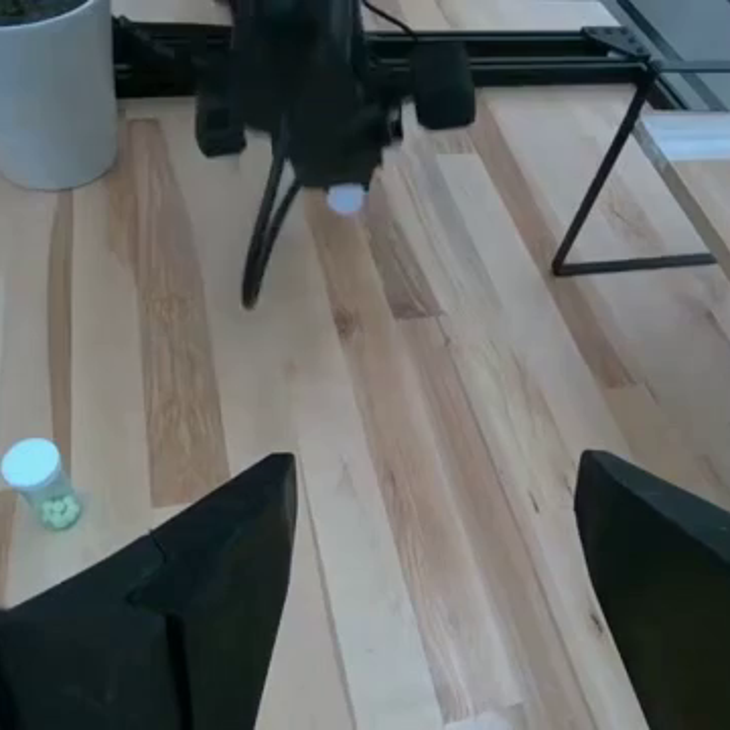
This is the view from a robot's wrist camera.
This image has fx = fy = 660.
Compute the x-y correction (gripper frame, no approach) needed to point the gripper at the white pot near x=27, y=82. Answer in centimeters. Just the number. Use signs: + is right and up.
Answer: [-24, 8]
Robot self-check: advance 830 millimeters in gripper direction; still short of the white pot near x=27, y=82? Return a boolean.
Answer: false
